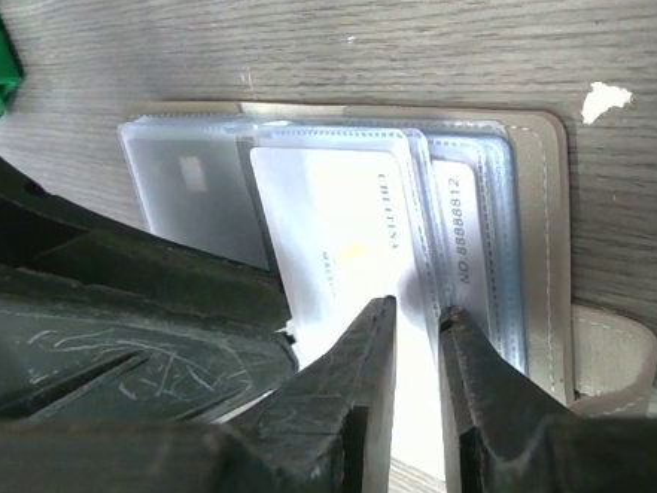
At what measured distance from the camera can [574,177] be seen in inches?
4.72

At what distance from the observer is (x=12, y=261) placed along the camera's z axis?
0.619 feet

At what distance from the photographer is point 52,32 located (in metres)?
0.264

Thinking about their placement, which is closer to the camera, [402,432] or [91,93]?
[402,432]

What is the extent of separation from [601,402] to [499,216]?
0.043 metres

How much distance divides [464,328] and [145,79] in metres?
0.154

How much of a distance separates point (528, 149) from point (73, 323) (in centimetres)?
11.0

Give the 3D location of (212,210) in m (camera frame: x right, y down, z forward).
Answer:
(-0.035, -0.011, 0.208)

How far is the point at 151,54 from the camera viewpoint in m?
0.218

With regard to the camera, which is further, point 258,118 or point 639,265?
point 258,118

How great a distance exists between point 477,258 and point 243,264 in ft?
0.279

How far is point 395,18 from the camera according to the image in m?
0.138

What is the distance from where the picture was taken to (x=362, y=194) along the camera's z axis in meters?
0.151

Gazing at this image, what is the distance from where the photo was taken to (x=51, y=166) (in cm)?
32.1

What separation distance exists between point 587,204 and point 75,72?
21.2 cm

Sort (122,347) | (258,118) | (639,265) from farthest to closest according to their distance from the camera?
(258,118) > (122,347) > (639,265)

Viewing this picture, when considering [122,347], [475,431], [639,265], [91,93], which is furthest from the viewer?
[91,93]

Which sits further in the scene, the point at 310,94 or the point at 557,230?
the point at 310,94

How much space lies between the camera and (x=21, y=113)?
0.321 m

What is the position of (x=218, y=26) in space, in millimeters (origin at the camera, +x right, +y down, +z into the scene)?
(-30, -61, 185)

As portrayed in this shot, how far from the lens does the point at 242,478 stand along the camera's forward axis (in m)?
0.040

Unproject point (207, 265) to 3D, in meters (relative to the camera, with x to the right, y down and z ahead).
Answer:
(-0.033, 0.005, 0.191)

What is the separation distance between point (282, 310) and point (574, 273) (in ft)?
0.305
